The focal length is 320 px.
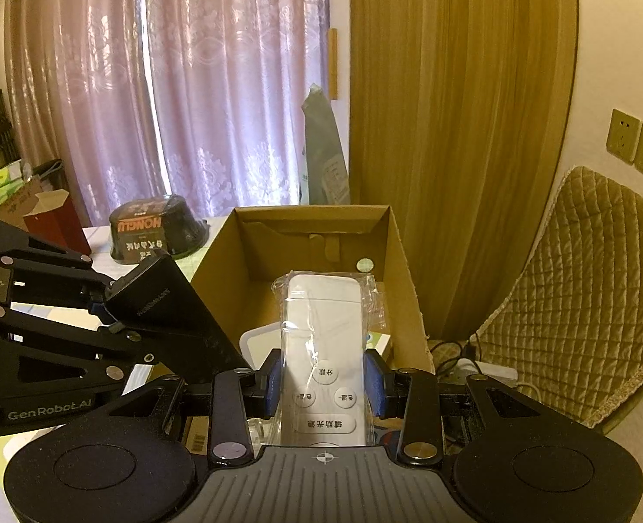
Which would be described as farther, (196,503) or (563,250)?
(563,250)

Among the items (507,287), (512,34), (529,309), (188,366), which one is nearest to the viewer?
(188,366)

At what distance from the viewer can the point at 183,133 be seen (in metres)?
1.341

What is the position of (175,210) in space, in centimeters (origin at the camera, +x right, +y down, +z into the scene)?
(-25.7, -9.2, 53.3)

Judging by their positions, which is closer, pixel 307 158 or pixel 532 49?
pixel 307 158

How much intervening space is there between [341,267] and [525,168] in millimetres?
501

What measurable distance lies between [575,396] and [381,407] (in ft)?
1.884

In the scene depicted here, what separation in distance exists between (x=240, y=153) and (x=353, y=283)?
55.62 inches

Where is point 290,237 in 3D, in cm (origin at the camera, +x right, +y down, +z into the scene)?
(-4.2, -3.2, 43.7)

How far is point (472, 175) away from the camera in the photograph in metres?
0.622

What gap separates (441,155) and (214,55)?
1106mm

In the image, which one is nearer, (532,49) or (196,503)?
(196,503)

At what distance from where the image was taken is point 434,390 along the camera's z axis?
0.082 meters

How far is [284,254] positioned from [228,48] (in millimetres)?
1170

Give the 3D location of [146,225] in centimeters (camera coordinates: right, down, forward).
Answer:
(-30.8, -6.7, 51.4)

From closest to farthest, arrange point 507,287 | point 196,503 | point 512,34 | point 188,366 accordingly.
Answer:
point 196,503 → point 188,366 → point 512,34 → point 507,287

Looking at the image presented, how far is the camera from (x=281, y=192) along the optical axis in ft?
4.963

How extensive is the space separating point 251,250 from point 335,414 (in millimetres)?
357

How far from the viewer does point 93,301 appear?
12.7 centimetres

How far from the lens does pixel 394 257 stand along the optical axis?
37.5 cm

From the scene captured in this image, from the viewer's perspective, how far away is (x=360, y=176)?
2.069 ft

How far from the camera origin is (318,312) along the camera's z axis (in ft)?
0.490

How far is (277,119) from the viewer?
1.309m
